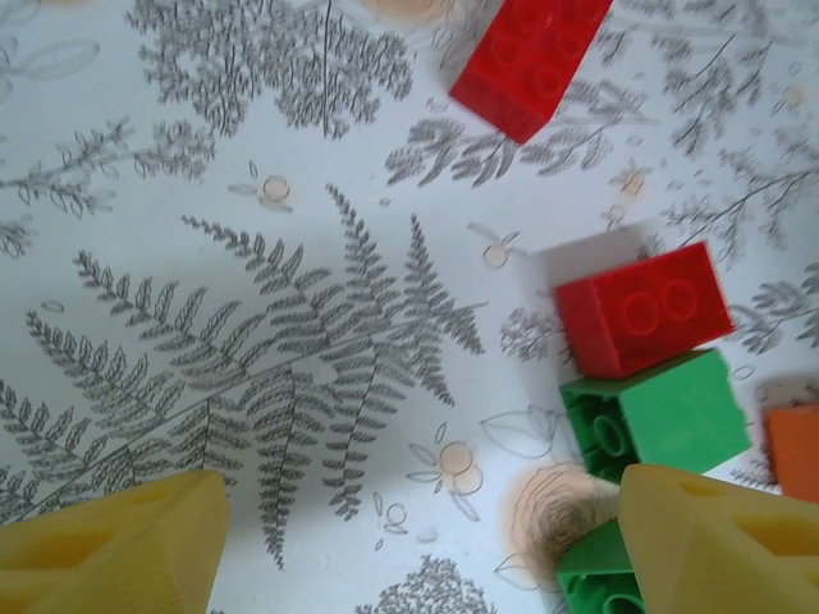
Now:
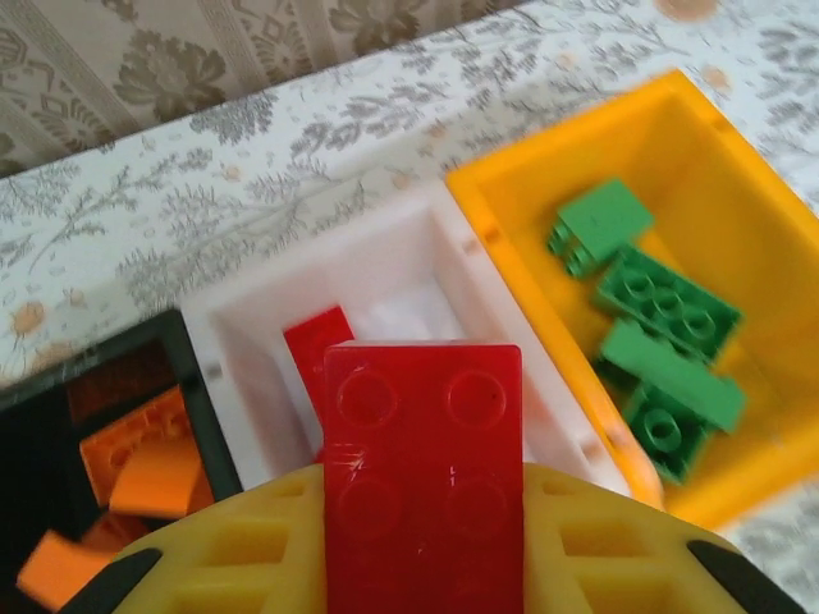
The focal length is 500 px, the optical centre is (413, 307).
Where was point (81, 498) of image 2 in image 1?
out of view
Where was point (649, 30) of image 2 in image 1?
out of view
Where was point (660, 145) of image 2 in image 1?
out of view
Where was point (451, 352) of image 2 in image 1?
moved
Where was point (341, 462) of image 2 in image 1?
moved
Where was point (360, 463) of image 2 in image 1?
moved
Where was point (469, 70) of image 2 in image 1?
out of view
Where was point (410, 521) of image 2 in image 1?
moved
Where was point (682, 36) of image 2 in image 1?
out of view
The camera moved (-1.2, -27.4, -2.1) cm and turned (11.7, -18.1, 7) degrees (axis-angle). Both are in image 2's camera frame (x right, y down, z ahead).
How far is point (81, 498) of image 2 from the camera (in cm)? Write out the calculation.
Same point in image 1: out of view, so can't triangulate
Estimated depth ≈ 24.9 cm
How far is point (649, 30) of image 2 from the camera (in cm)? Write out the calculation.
Same point in image 1: out of view, so can't triangulate
Estimated depth ≈ 32.6 cm
